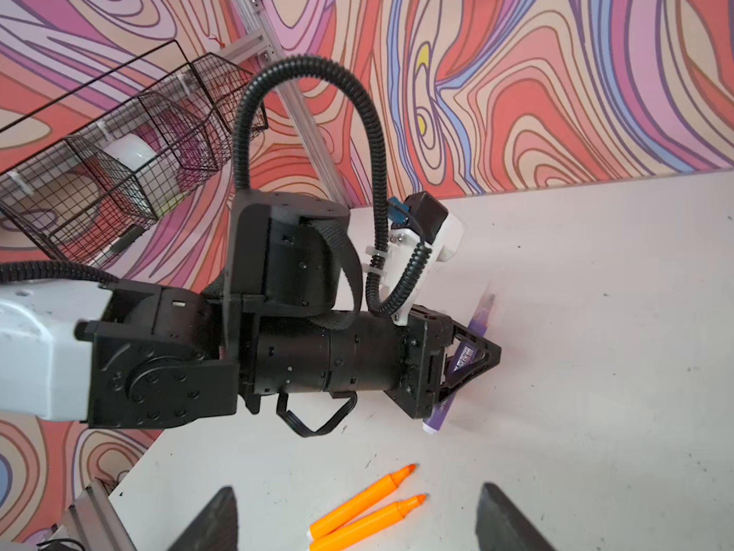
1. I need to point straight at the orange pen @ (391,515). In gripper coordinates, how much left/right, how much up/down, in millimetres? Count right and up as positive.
32, -227
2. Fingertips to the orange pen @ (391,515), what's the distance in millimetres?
276
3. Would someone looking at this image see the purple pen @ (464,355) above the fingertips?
yes
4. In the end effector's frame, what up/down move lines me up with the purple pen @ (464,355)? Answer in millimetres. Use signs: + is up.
-83
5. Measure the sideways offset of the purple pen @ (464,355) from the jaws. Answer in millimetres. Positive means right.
91
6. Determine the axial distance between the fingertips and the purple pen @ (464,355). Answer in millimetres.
189
